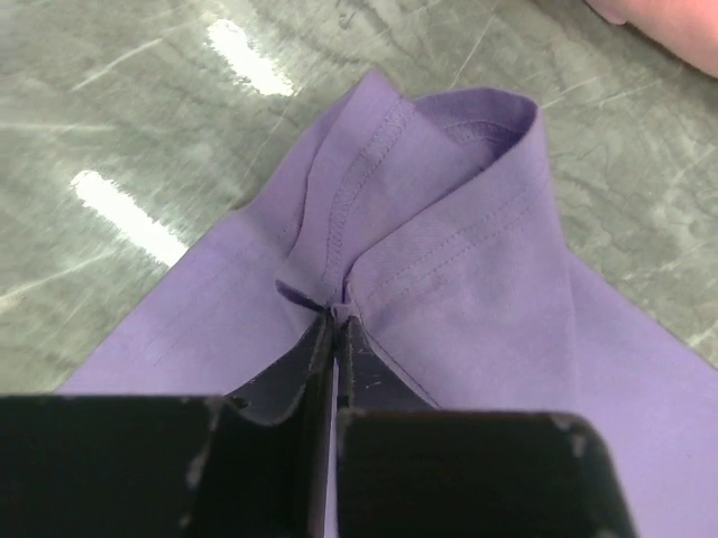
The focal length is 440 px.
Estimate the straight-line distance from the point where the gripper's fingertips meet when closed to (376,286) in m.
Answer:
0.024

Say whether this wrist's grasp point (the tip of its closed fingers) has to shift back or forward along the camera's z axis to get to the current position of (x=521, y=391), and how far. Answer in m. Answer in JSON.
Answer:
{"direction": "forward", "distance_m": 0.039}

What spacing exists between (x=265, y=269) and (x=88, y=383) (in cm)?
7.9

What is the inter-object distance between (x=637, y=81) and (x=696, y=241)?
0.077 metres

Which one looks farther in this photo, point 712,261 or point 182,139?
point 712,261

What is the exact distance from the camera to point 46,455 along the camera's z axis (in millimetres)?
31

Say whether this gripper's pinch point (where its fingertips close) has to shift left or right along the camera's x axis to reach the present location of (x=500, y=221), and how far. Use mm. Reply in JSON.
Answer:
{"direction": "right", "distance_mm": 59}

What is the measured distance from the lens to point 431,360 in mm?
177

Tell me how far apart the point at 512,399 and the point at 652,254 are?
87 mm

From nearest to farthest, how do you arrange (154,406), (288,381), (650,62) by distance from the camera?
(154,406) < (288,381) < (650,62)

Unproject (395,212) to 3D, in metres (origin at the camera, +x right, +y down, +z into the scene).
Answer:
(0.014, -0.022, 0.160)

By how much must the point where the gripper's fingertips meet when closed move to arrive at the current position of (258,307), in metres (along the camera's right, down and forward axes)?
(-0.030, -0.004, 0.013)

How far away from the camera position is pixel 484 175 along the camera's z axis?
0.513ft

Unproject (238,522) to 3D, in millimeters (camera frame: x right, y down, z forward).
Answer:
(-11, 24, 42)

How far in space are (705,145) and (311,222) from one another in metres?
0.163

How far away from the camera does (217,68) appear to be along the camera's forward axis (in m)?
0.138

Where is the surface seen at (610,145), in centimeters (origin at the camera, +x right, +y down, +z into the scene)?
(9.9, -4.9, 16.9)

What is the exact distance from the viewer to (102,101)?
0.136 meters

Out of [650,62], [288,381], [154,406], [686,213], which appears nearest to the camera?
[154,406]

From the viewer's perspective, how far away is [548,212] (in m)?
0.165

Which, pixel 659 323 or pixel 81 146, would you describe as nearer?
pixel 81 146

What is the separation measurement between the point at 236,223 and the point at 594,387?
173 mm

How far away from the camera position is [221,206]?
151mm

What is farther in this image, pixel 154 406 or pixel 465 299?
pixel 465 299

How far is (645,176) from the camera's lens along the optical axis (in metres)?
0.176

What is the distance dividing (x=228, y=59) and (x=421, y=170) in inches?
2.88

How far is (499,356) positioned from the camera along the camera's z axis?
18.2cm
